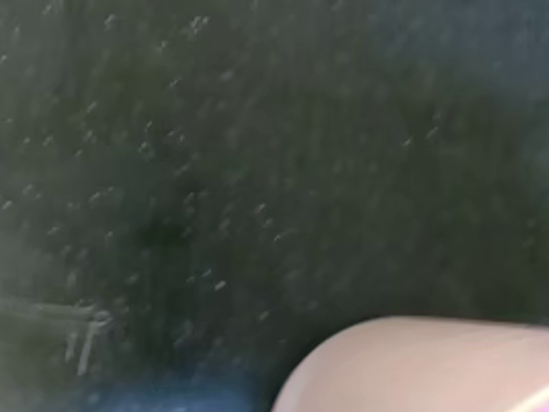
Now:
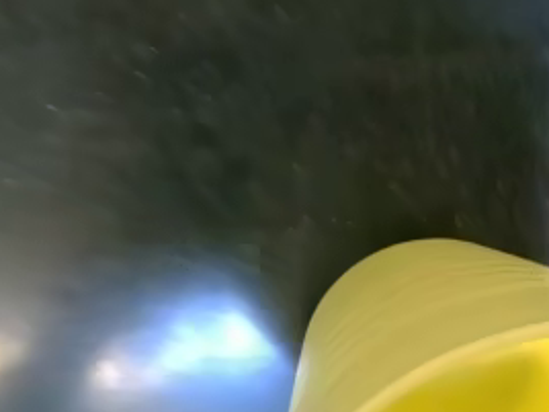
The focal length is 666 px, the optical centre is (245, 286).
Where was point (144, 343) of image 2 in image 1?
out of view
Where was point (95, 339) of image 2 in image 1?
out of view
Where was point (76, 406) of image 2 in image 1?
out of view
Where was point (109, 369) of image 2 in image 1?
out of view
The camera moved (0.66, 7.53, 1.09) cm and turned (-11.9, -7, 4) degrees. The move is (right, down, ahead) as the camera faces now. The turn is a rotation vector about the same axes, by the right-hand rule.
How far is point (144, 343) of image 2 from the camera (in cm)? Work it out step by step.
Match in image 1: out of view, so can't triangulate
Depth ≈ 16.1 cm
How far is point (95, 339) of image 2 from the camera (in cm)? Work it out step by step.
Match in image 1: out of view, so can't triangulate
Depth ≈ 15.9 cm
